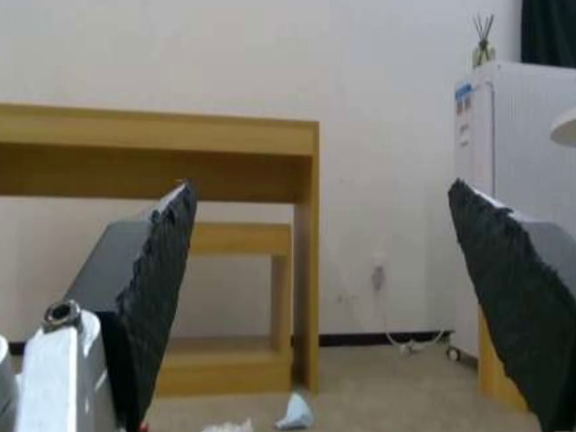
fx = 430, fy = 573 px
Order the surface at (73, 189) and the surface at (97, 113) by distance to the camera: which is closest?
the surface at (97, 113)

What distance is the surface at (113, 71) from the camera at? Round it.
2.1m

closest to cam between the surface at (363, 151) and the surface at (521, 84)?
the surface at (521, 84)

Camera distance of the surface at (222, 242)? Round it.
1.6m

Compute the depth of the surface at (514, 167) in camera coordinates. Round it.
1.8m

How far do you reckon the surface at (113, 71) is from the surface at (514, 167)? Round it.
1.9m

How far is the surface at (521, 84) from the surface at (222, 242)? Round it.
1.3m

